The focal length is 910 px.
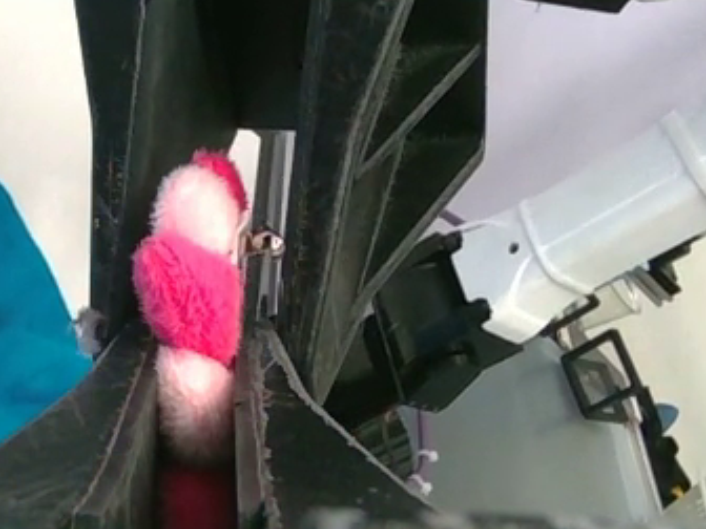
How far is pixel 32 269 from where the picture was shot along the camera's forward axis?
18.33 inches

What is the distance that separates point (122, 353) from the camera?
11.8 cm

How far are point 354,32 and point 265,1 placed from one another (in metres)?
0.05

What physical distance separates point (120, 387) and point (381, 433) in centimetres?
54.1

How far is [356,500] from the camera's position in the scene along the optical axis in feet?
0.25

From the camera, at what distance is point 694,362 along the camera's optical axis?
250.4 cm

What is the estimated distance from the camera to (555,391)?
0.99 metres

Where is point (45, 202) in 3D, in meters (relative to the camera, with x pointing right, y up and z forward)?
(-0.180, 0.036, 0.512)

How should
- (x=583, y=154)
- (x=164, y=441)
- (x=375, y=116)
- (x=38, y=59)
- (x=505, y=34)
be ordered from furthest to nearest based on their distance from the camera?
(x=583, y=154) → (x=505, y=34) → (x=38, y=59) → (x=375, y=116) → (x=164, y=441)

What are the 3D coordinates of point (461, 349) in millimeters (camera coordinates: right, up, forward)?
(61, -49, 542)

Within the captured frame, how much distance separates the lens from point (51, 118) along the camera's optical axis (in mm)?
553

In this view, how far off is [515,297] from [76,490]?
0.46 metres

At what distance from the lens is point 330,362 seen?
151 mm

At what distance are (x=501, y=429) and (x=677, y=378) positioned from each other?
1.77 meters

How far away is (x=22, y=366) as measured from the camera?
1.385 feet

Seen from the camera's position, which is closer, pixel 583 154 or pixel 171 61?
pixel 171 61

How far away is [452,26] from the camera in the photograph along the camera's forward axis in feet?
0.57

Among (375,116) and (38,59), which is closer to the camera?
(375,116)

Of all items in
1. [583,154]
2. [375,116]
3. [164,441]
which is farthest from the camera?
[583,154]

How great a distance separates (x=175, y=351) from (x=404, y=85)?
0.07 m

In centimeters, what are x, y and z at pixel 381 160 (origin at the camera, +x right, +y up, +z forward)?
(0.5, 1.8, 16.3)

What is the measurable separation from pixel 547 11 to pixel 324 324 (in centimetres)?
68.0
